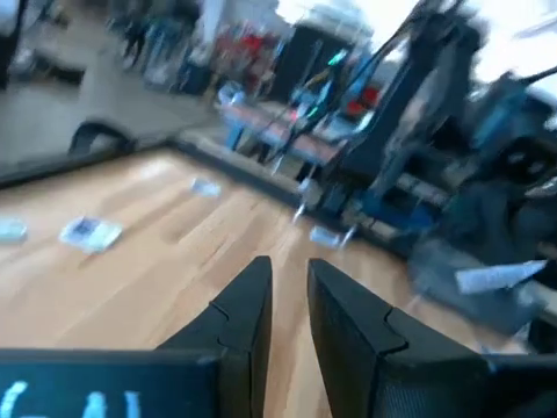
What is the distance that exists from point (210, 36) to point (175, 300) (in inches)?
202.26

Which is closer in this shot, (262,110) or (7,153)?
(262,110)

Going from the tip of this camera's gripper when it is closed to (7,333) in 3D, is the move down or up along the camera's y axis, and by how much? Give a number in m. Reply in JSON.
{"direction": "down", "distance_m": 0.071}

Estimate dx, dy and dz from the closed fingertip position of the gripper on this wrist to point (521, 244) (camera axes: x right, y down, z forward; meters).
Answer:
(0.175, 0.006, 0.175)

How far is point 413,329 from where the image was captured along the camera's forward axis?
2.65 inches

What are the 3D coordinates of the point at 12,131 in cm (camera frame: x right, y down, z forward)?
(-211.4, -61.2, 286.4)

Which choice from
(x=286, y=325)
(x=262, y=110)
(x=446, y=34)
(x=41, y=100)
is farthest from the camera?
(x=41, y=100)

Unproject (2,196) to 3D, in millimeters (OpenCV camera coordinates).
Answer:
(-306, -14, 400)

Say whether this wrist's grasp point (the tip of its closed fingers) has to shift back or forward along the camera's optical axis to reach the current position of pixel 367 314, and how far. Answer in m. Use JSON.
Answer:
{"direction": "back", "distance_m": 0.037}

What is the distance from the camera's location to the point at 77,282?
1.094 ft

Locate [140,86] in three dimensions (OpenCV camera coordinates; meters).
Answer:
(-1.931, -1.712, 5.173)

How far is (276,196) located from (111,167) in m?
0.342

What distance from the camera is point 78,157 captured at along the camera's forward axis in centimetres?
52.9

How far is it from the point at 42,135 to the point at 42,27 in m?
2.597

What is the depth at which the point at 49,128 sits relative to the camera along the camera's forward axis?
3223 mm

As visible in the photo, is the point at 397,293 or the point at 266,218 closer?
the point at 397,293

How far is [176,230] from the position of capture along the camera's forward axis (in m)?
0.494

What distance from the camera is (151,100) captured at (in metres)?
4.991

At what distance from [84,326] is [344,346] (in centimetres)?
28.4

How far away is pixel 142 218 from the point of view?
484 mm

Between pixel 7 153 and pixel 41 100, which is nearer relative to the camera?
pixel 7 153

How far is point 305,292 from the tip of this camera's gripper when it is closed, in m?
0.390

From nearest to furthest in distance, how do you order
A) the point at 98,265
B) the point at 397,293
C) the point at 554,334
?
the point at 98,265, the point at 397,293, the point at 554,334

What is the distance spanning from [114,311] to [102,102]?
450.6 cm

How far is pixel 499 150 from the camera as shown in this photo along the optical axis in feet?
1.095

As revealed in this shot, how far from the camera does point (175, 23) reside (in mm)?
4994

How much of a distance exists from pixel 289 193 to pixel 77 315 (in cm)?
55.6
